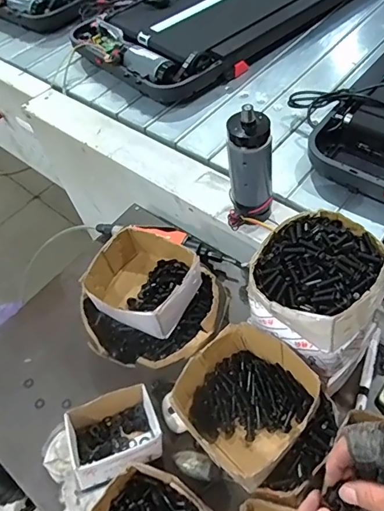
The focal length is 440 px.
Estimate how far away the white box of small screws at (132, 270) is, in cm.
70.9
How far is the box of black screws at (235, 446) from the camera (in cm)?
56.2
